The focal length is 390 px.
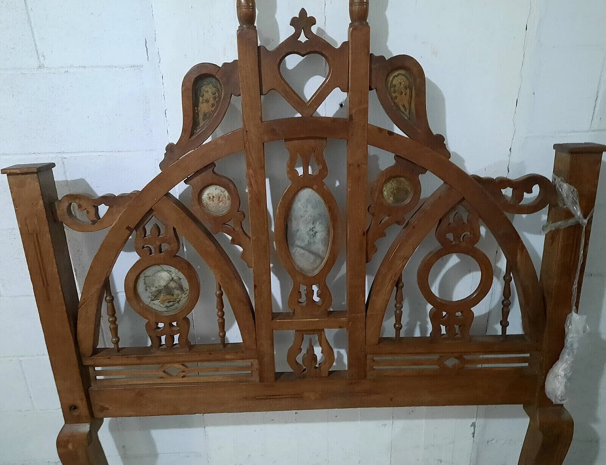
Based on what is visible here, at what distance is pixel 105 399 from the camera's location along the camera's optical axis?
844mm

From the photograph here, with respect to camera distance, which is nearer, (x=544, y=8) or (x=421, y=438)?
(x=544, y=8)

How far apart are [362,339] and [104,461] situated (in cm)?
65

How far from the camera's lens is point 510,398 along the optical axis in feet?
2.82

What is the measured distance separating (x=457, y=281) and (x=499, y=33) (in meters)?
0.54

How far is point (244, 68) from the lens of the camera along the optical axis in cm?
69

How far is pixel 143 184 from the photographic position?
0.87 m

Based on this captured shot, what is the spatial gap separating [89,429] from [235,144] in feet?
2.25

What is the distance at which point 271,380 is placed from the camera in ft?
2.75

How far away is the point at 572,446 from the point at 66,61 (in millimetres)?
1566

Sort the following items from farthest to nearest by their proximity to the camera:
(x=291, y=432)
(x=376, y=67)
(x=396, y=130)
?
1. (x=291, y=432)
2. (x=396, y=130)
3. (x=376, y=67)

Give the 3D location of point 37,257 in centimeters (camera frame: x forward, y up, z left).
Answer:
(76, -5, 51)

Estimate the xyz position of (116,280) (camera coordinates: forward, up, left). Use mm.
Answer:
(927, -112, 438)

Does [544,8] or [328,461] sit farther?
[328,461]

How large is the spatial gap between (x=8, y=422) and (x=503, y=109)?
1431 millimetres

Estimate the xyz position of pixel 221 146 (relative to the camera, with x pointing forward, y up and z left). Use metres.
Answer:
(0.73, 0.16, 0.15)

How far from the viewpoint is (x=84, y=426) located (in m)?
0.85

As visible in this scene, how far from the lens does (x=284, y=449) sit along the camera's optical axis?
108 centimetres

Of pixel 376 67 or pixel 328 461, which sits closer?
pixel 376 67

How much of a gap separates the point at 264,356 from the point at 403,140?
0.51 metres

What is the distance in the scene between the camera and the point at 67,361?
81 cm

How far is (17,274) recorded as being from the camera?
3.04 ft

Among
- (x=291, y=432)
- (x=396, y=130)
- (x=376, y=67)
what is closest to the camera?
(x=376, y=67)
